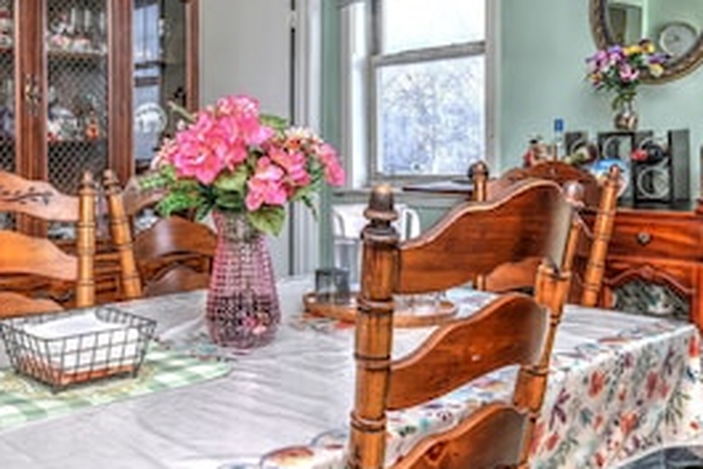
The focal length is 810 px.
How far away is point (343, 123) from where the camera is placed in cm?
420

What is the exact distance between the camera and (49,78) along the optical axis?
2848 mm

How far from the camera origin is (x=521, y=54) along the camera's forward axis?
3.51m

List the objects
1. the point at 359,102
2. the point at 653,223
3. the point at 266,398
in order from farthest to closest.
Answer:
the point at 359,102, the point at 653,223, the point at 266,398

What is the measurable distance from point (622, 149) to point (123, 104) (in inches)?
73.6

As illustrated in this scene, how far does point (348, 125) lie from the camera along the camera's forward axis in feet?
13.8

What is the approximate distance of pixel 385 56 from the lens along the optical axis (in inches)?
160

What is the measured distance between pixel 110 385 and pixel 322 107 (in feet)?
10.4

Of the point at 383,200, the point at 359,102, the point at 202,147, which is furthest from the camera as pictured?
the point at 359,102

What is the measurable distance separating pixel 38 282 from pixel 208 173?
146 centimetres

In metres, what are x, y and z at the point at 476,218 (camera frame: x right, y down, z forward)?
(0.14, -0.02, 0.97)

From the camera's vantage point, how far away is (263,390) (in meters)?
1.24

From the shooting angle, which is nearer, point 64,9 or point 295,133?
point 295,133

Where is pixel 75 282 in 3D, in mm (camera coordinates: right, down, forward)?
(-638, 107, 1826)

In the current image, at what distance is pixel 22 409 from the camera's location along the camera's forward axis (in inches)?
43.1

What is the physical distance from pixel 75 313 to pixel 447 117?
2.60 metres

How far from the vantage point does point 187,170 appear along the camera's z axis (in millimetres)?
1455

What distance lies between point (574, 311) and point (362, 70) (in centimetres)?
252

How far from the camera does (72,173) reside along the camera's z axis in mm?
2994

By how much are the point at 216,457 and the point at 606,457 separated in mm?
840

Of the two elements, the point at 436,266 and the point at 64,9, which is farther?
the point at 64,9

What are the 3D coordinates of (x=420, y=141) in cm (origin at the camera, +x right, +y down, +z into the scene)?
(32, -46, 399)

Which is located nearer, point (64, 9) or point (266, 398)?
point (266, 398)
